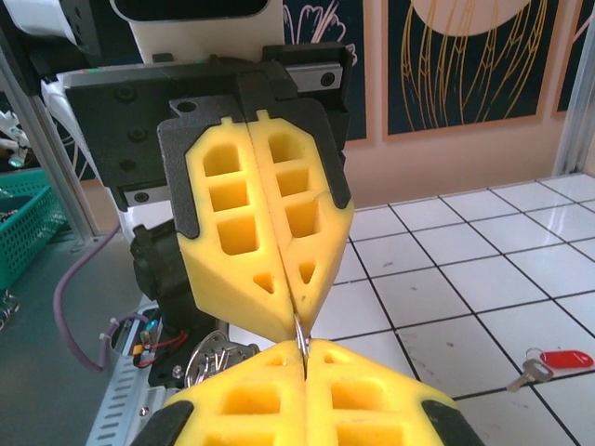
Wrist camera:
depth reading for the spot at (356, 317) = 18.0 inches
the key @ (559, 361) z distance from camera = 14.4 inches
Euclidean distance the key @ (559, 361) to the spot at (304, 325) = 15.5 inches
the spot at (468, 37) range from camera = 25.6 inches
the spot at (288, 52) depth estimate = 5.4 inches
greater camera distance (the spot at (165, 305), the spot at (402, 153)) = the spot at (402, 153)
